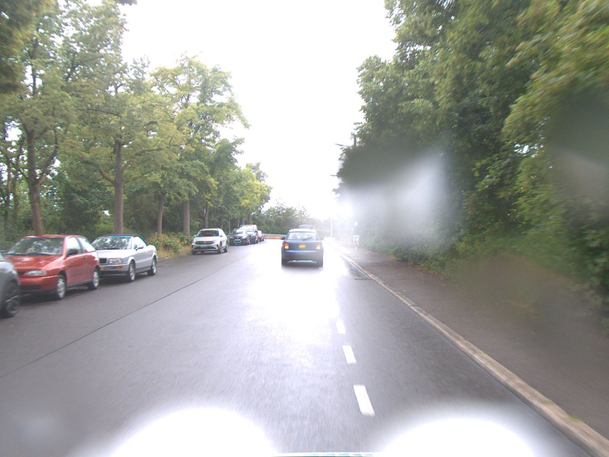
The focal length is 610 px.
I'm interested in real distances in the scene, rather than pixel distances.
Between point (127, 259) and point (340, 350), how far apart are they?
38.5ft

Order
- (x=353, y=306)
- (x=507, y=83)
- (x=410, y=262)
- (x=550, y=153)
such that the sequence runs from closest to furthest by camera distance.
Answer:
(x=550, y=153) < (x=507, y=83) < (x=353, y=306) < (x=410, y=262)

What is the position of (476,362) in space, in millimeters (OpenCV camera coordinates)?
(2015, 1493, 7165)

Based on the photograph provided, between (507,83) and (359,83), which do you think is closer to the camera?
(507,83)

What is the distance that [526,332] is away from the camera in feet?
28.0

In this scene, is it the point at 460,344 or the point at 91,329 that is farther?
the point at 91,329

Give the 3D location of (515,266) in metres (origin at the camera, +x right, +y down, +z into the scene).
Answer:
(4.45, 0.77, 12.83)

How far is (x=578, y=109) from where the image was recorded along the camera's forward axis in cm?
672

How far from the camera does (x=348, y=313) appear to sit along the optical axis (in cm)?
1130

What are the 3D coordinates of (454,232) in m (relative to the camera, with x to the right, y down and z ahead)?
(4.02, 0.10, 16.39)

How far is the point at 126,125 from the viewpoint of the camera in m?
21.9

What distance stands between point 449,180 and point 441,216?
1.79m

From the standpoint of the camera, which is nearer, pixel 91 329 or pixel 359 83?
pixel 91 329

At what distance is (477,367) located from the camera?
6.92 metres

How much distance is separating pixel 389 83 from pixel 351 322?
359 inches

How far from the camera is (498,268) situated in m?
13.0

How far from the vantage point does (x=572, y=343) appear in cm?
764

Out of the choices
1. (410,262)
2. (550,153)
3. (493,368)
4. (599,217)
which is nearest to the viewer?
(493,368)

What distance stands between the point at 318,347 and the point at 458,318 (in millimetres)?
3015

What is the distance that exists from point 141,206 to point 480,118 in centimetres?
3357

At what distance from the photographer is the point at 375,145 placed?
2336 cm

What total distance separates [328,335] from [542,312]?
12.3 ft

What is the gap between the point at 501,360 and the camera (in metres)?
6.85
